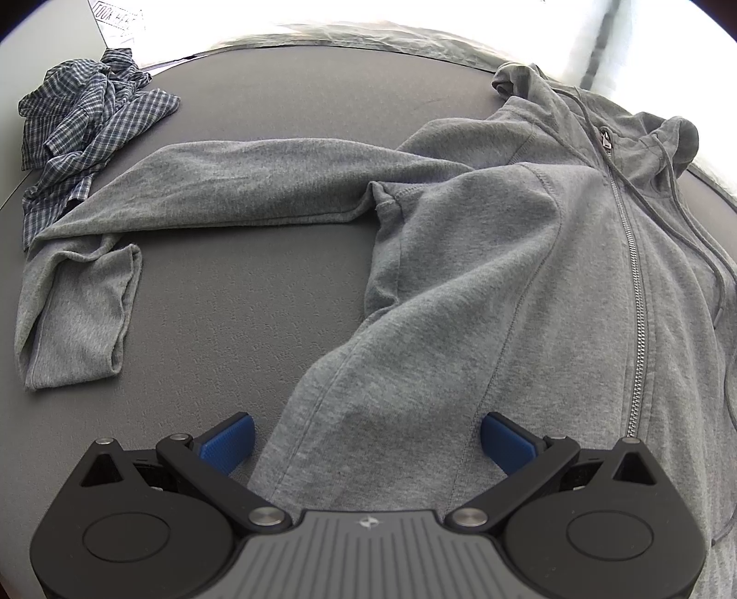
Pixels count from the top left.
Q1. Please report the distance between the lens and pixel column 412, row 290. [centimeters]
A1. 16.7cm

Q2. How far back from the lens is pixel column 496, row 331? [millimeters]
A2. 141mm

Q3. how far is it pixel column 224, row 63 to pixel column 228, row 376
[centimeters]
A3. 52.0cm

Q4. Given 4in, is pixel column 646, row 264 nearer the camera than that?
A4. nope

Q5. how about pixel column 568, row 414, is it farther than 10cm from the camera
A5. yep

